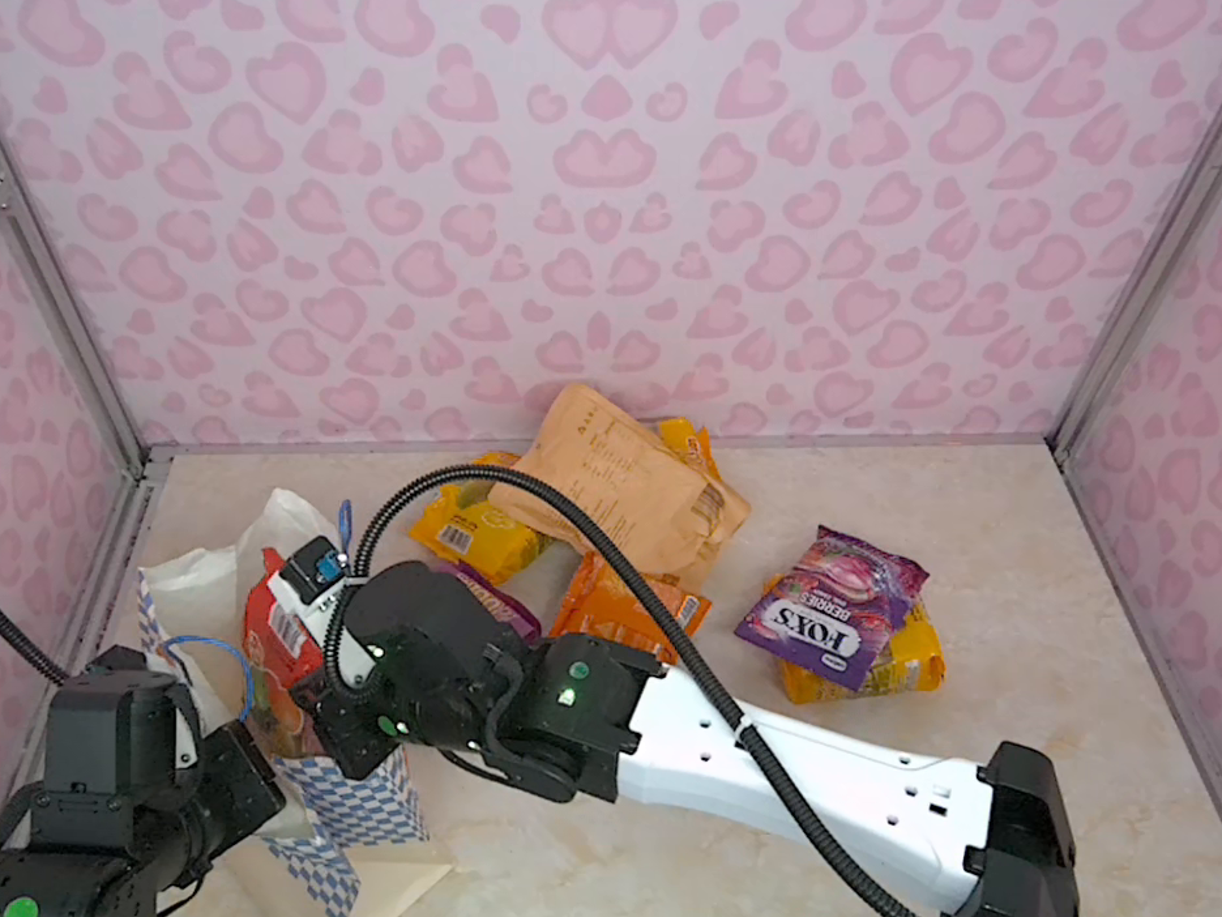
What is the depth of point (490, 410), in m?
1.21
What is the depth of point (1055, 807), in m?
0.47
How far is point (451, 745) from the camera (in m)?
0.57
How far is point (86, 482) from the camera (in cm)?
117.9
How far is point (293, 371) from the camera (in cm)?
116.8
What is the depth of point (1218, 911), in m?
0.87
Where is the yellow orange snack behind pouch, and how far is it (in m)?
(679, 427), 1.198 m
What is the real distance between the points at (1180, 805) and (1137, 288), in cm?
55.1
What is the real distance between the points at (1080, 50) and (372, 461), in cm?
85.8
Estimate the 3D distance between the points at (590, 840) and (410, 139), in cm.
69.9
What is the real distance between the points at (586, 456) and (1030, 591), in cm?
52.2
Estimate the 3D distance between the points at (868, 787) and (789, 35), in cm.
71.9
